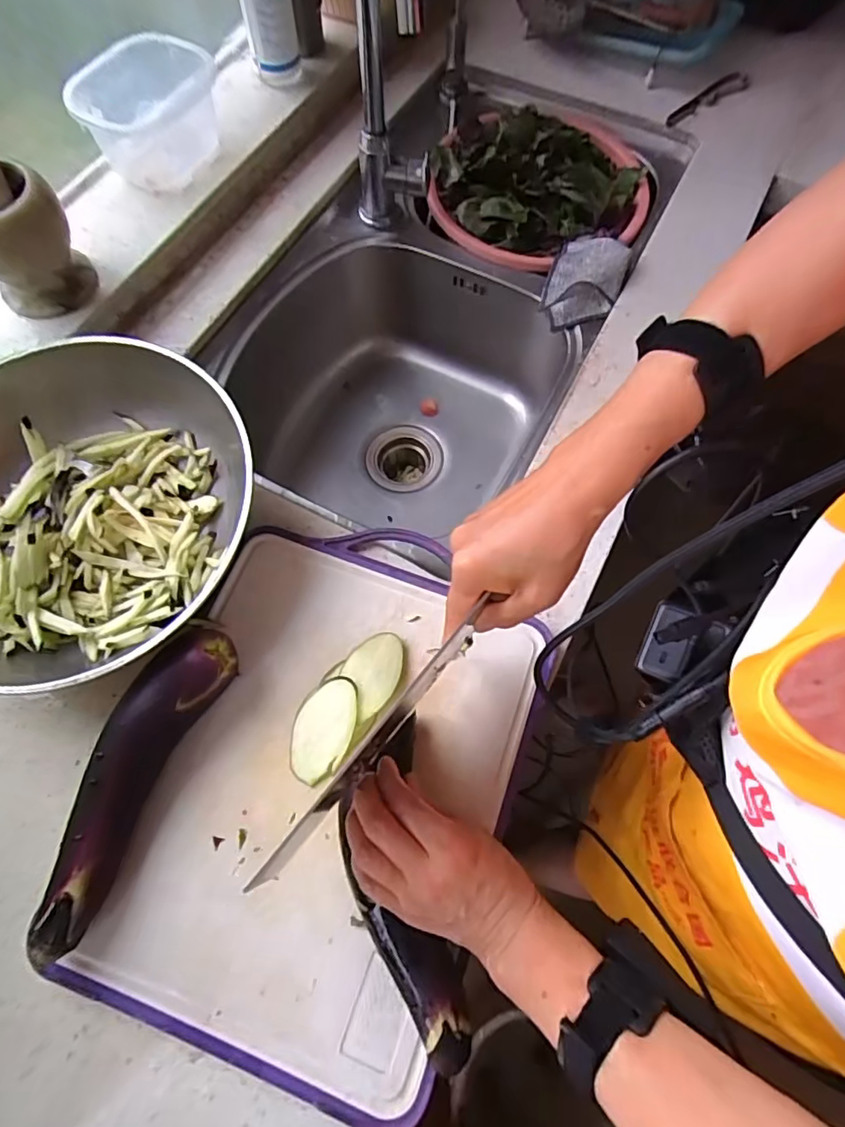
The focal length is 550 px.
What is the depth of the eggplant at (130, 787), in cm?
41.7
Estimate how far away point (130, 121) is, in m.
0.585
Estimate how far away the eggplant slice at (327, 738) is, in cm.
44.6
